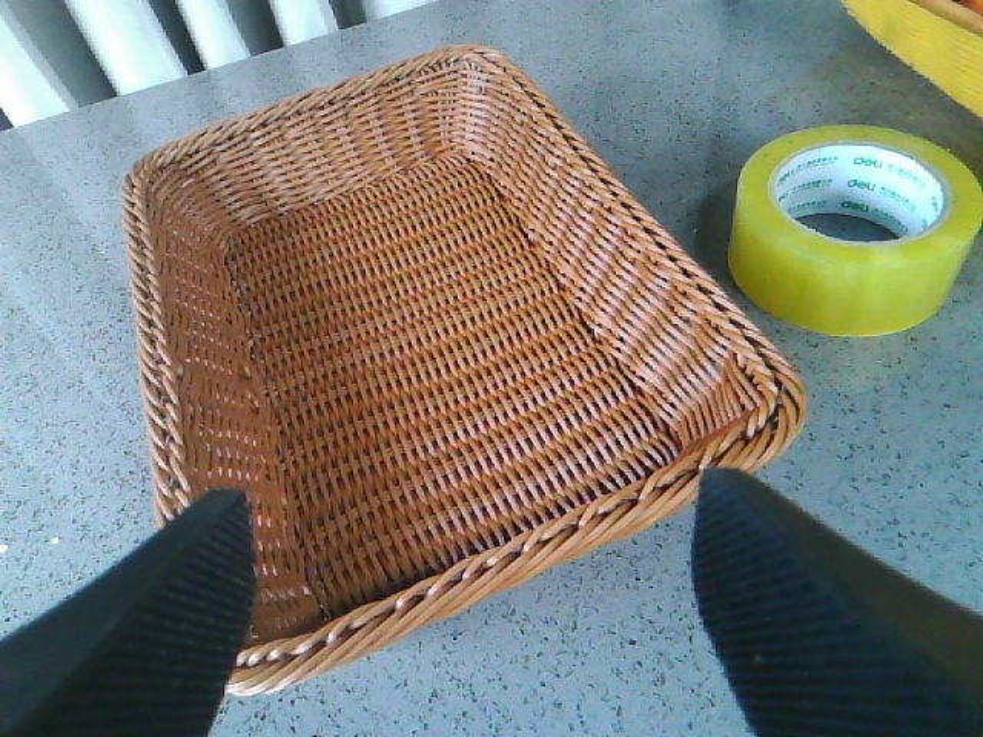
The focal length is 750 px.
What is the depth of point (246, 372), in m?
0.39
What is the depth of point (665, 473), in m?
0.26
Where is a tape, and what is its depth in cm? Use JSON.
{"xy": [885, 177], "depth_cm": 40.3}
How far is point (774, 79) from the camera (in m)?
0.52
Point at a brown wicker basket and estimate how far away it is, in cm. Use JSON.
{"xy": [424, 333], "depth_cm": 39.6}
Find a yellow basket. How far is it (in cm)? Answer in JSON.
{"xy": [933, 34], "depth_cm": 44.9}
